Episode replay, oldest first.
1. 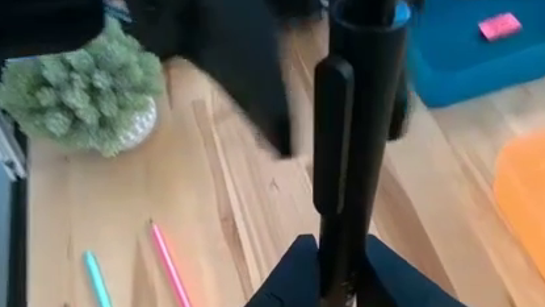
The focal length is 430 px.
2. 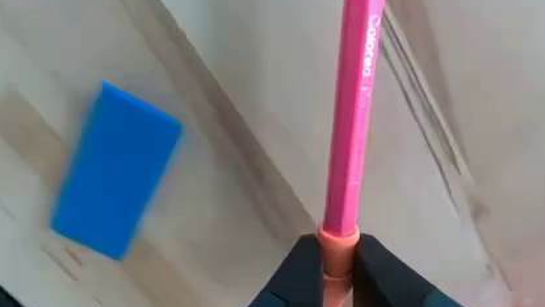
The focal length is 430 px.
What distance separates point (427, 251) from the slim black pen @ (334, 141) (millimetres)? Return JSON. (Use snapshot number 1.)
{"value_mm": 364}
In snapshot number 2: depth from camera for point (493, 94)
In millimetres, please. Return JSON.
{"value_mm": 104}
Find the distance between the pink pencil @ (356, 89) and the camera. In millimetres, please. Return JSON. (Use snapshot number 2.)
{"value_mm": 86}
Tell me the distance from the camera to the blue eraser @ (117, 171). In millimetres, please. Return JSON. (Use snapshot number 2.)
{"value_mm": 115}
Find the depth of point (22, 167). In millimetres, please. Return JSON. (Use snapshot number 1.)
{"value_mm": 536}
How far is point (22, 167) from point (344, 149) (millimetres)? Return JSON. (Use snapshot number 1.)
{"value_mm": 561}
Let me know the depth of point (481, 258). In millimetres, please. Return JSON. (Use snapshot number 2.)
{"value_mm": 121}
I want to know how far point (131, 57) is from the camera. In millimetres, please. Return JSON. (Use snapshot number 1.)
{"value_mm": 454}
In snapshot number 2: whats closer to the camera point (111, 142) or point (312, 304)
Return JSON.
{"value": "point (312, 304)"}
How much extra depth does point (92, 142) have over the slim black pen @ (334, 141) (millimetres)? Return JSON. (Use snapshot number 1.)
{"value_mm": 382}
